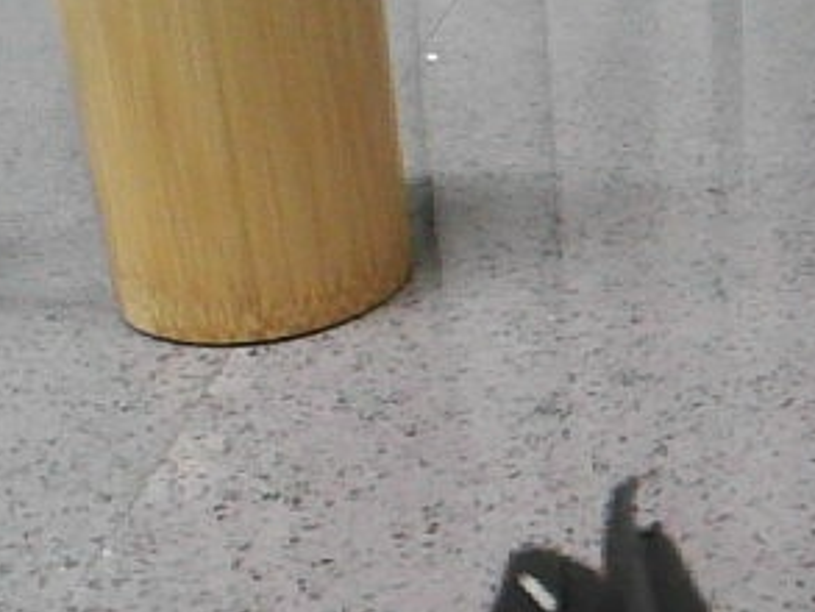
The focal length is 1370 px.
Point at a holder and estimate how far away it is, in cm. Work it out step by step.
Pixel: (221, 54)
Edge pixels: (71, 80), (390, 36)
Size in pixels = √((390 - 71)² + (80 - 36)²) = 322 px
Actual size ≈ 7.8 cm
Depth = focal length · actual size / size in pixels = 1370 · 7.8 / 322 = 33.2 cm
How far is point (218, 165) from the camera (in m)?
0.33
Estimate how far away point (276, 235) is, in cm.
33.8
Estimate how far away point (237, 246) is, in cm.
33.7
